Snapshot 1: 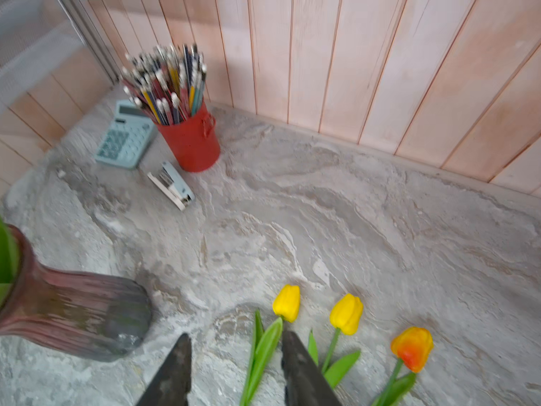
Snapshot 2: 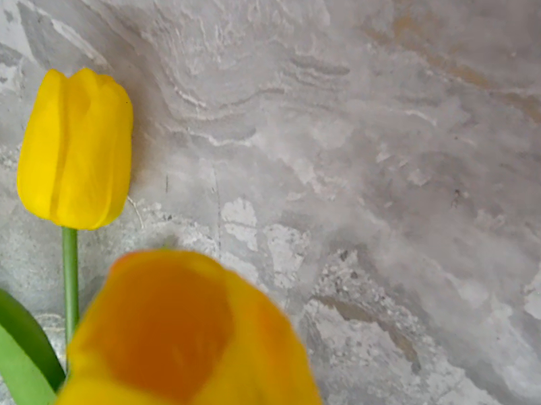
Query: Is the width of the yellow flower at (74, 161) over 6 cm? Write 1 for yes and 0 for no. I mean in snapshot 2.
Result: 0
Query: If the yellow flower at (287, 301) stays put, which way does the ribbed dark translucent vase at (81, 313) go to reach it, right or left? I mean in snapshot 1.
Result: right
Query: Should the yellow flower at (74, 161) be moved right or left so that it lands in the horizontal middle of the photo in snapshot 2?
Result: right
